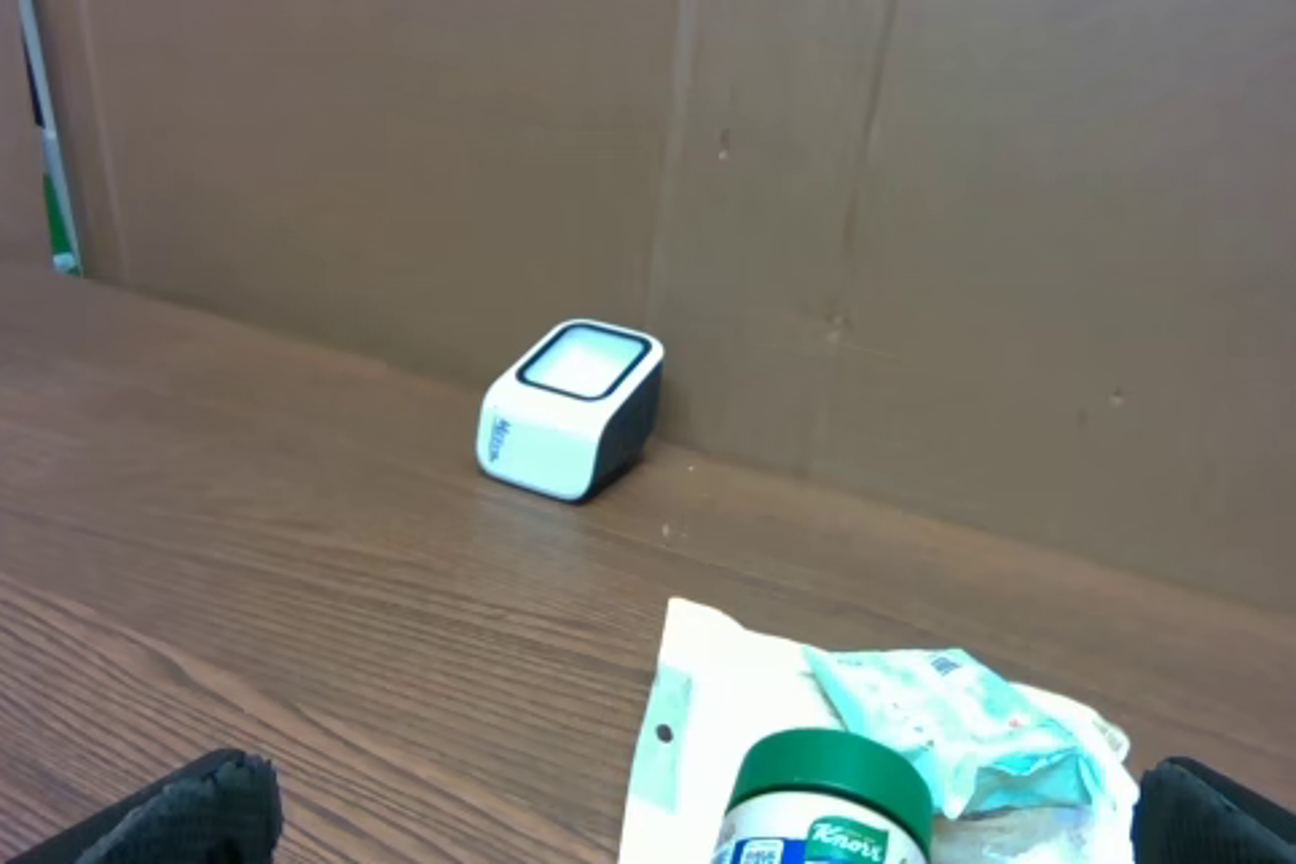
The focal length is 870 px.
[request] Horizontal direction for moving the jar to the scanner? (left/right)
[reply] left
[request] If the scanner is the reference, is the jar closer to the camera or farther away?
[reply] closer
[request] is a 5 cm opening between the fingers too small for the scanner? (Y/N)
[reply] Y
